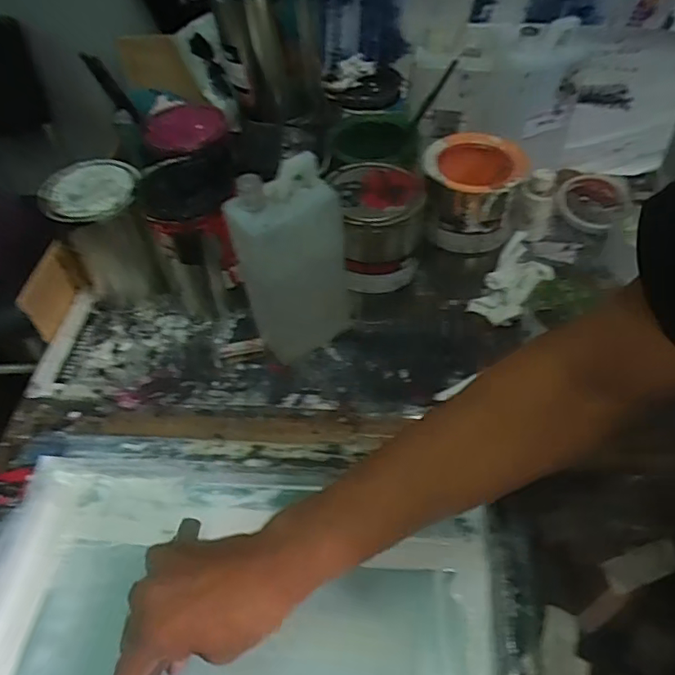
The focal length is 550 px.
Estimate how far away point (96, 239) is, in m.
0.61
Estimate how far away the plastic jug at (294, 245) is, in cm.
55.7
